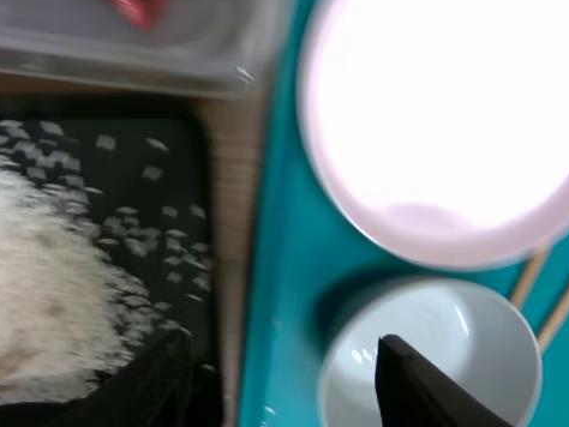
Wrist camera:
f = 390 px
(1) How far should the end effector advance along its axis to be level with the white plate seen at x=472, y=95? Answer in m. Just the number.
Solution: 0.154
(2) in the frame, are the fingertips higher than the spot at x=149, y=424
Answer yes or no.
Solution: Yes.
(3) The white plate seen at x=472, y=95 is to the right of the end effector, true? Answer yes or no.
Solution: Yes.
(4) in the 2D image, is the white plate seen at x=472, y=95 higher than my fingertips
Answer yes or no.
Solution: Yes.
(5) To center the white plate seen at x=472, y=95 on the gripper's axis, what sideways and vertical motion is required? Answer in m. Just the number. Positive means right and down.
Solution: [0.106, -0.035]
